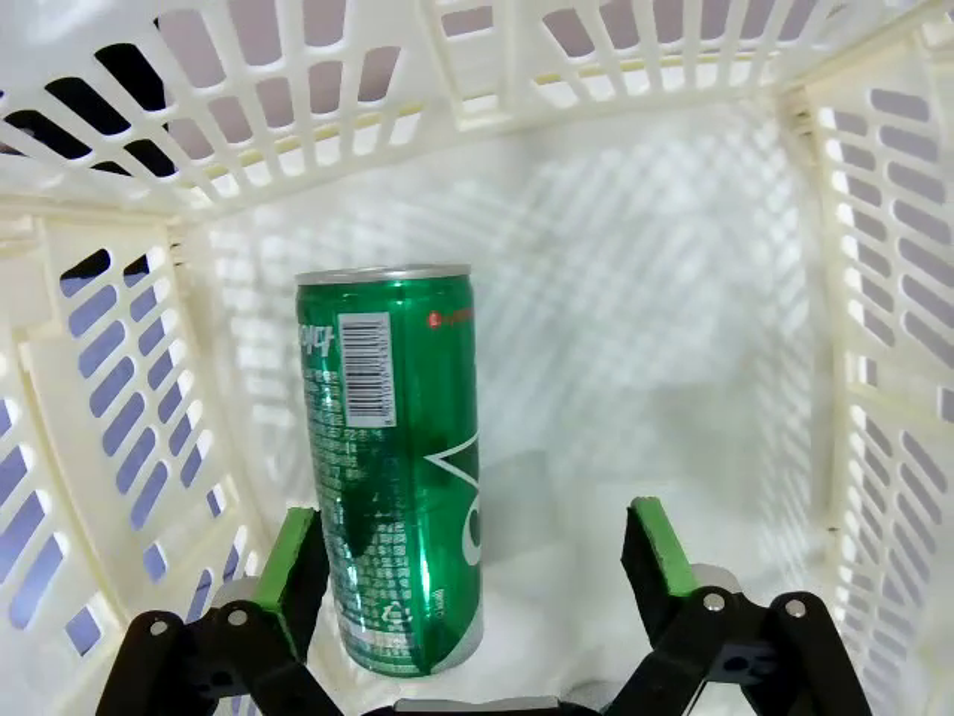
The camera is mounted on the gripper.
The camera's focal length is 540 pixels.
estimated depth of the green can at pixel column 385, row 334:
12.6cm
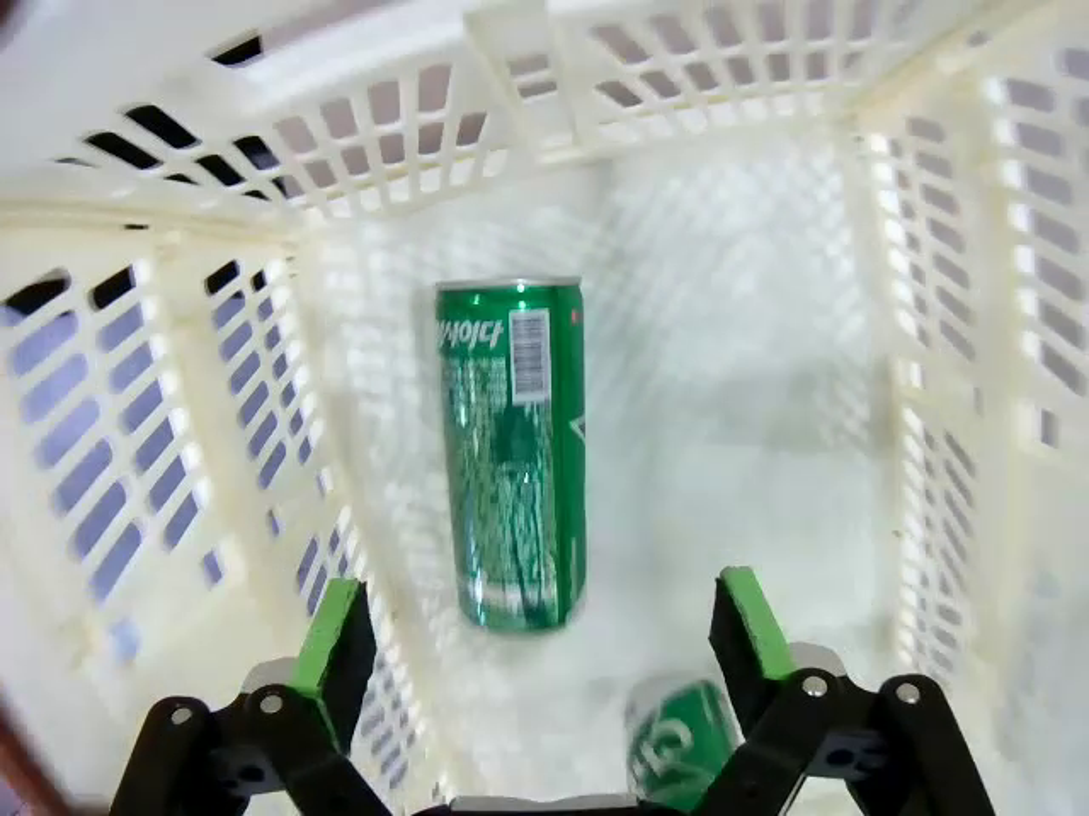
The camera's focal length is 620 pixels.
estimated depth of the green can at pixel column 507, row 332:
18.9cm
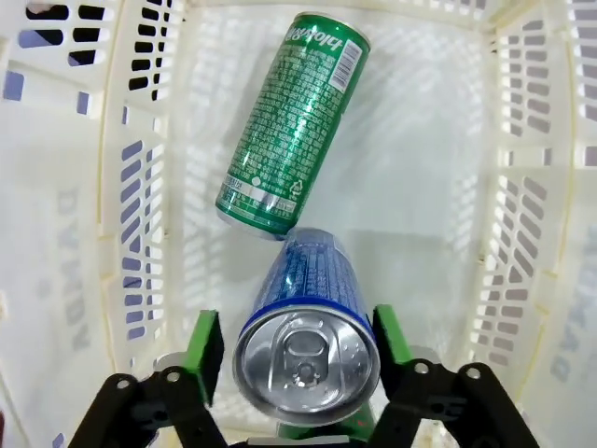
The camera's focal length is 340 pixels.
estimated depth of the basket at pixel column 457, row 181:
22.3cm
